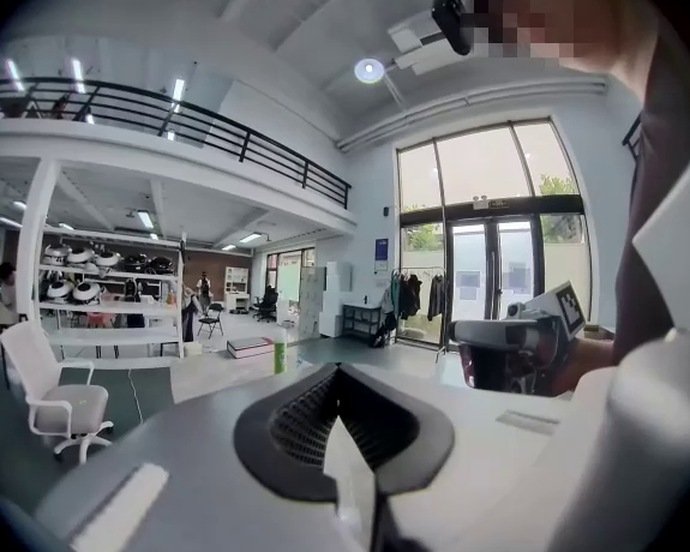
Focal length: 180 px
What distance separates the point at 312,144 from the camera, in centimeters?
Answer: Maybe 353.9 cm.
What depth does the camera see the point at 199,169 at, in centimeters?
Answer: Roughly 174.7 cm from the viewpoint.
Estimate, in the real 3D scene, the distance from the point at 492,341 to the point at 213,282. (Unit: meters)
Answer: The distance is about 7.689 m.
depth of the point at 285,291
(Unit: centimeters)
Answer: 603.2 cm.
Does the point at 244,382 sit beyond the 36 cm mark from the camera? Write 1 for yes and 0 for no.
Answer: 1
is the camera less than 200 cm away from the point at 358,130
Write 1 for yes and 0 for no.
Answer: 0
